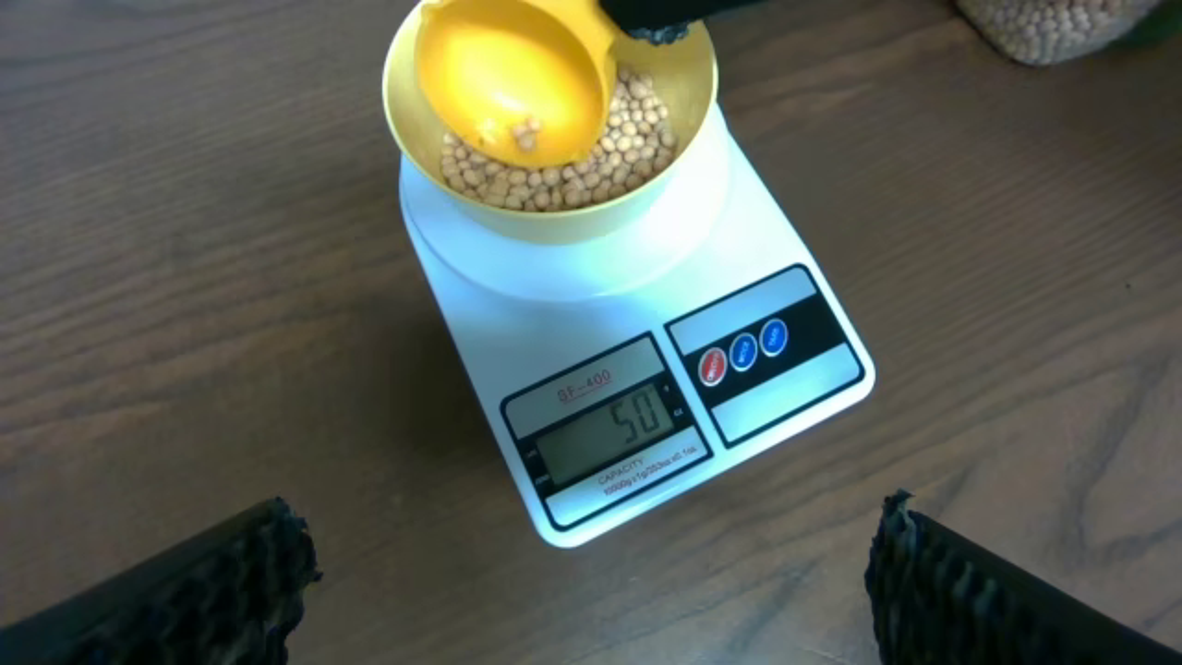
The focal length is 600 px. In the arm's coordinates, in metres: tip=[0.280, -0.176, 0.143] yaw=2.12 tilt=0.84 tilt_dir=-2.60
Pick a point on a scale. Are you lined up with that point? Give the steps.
Scale: pixel (658, 342)
Spot straight below the gripper: (591, 564)
Offset right in the picture ≈ 0.026 m
Offset up in the picture ≈ 0.083 m
Picture right, in the arm's axes = (cos(yaw), sin(yaw)) = (cos(2.12), sin(2.12)) = (-0.522, 0.853)
Picture up, in the arm's axes = (-sin(yaw), cos(yaw)) = (-0.853, -0.522)
Move = offset right * picture right + offset up * picture up = 0.026 * (-0.522, 0.853) + 0.083 * (-0.853, -0.522) = (-0.084, -0.021) m
Goal = tip + move = (0.280, -0.176) + (-0.084, -0.021) = (0.196, -0.197) m
Length of the move = sqrt((-0.084)^2 + (-0.021)^2) = 0.087 m
Lined up (within 0.02 m)? 0.087 >= 0.02, so no
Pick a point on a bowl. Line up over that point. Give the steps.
Bowl: pixel (684, 67)
Spot straight below the gripper: (591, 564)
Offset right in the picture ≈ 0.034 m
Offset up in the picture ≈ 0.178 m
Picture right, in the arm's axes = (cos(yaw), sin(yaw)) = (cos(2.12), sin(2.12)) = (-0.522, 0.853)
Picture up, in the arm's axes = (-sin(yaw), cos(yaw)) = (-0.853, -0.522)
Move = offset right * picture right + offset up * picture up = 0.034 * (-0.522, 0.853) + 0.178 * (-0.853, -0.522) = (-0.170, -0.064) m
Goal = tip + move = (0.280, -0.176) + (-0.170, -0.064) = (0.110, -0.240) m
Length of the move = sqrt((-0.170)^2 + (-0.064)^2) = 0.182 m
Lined up before the move (within 0.02 m)? 0.182 >= 0.02, so no
